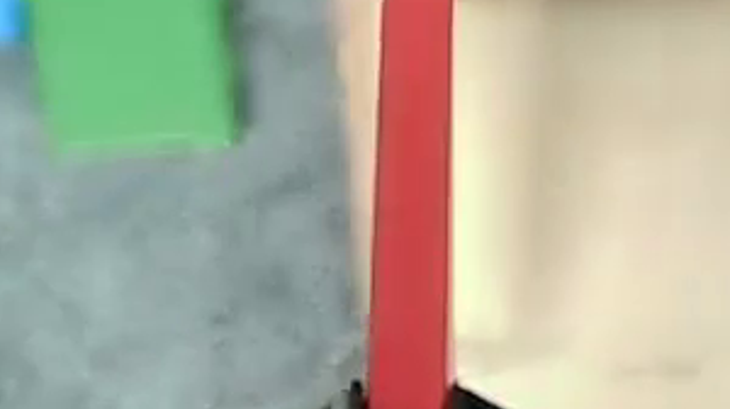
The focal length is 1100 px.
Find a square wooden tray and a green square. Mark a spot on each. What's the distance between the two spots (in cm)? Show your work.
Square wooden tray: at (709, 110), depth ≈ 20.5 cm
Green square: at (130, 37), depth ≈ 19.4 cm
Difference in the image plane ≈ 10.4 cm
Depth difference = 20.5 - 19.4 = 1.1 cm
Straight-line distance = sqrt(difference in the image plane^2 + depth difference^2) = sqrt(10.4^2 + 1.1^2) = 10.5 cm
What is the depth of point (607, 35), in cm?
19.9
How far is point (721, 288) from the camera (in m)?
0.216
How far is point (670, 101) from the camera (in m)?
0.204
